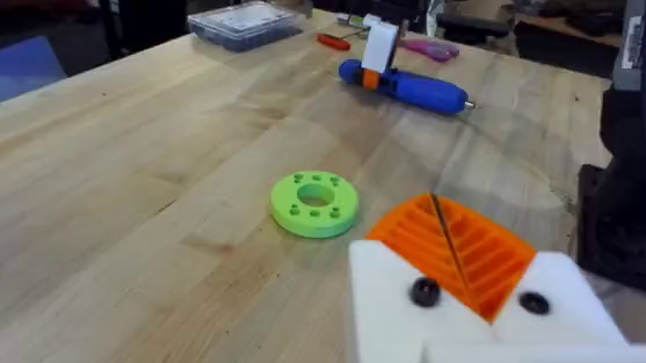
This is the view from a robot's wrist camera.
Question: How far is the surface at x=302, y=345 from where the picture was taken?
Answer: 0.311m

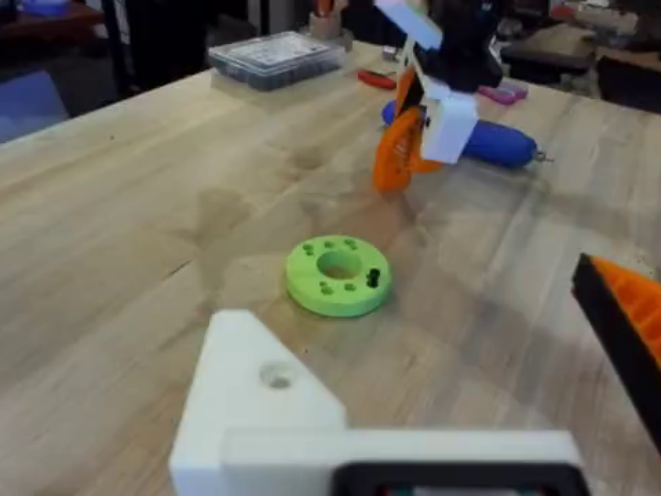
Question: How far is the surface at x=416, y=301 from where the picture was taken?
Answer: 0.422m

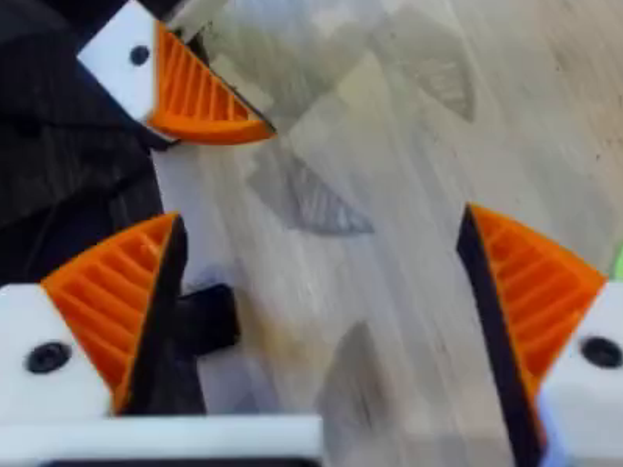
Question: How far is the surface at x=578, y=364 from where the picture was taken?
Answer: 0.102m

